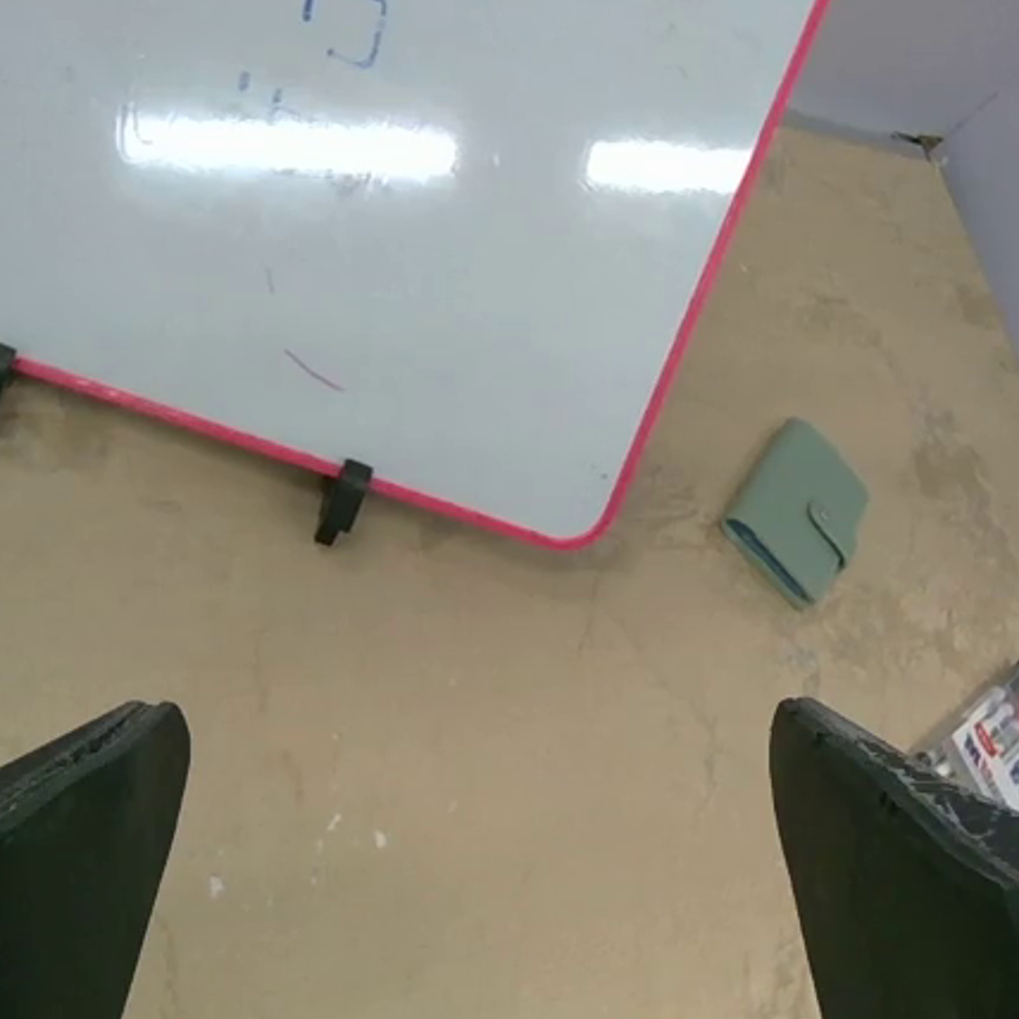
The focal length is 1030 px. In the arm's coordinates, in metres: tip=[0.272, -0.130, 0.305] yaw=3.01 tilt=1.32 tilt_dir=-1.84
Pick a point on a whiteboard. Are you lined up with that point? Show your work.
Whiteboard: at (320, 205)
Where the gripper would land, going straight down: (137, 925)
Error right in the image: about 0.012 m
Error up in the image: about 0.268 m
Image right, in the arm's axes = (cos(yaw), sin(yaw)) = (cos(3.01), sin(3.01)) = (-0.991, 0.131)
Image up, in the arm's axes = (-sin(yaw), cos(yaw)) = (-0.131, -0.991)
Move = error right * image right + error up * image up = 0.012 * (-0.991, 0.131) + 0.268 * (-0.131, -0.991) = (-0.047, -0.264) m
Goal = tip + move = (0.272, -0.130) + (-0.047, -0.264) = (0.225, -0.394) m
Length of the move = sqrt((-0.047)^2 + (-0.264)^2) = 0.268 m
Lined up (within 0.02 m)? 0.268 >= 0.02, so no
